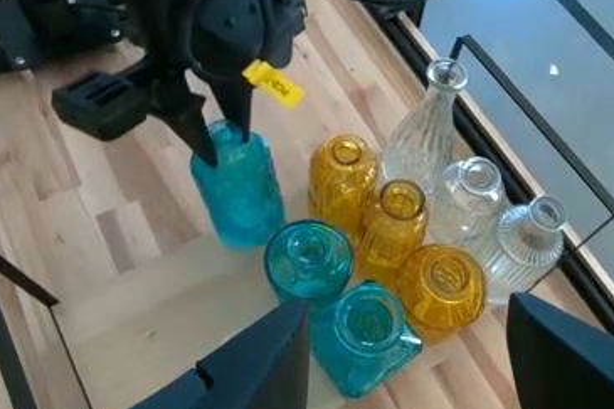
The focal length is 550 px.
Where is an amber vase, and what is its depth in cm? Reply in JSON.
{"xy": [394, 217], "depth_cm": 41.8}
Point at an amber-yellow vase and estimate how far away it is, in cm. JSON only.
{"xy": [439, 290], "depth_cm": 40.5}
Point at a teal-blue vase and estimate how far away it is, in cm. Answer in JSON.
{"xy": [238, 184], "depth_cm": 42.5}
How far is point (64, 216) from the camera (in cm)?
55.0
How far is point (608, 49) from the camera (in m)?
1.970
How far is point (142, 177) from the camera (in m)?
0.580
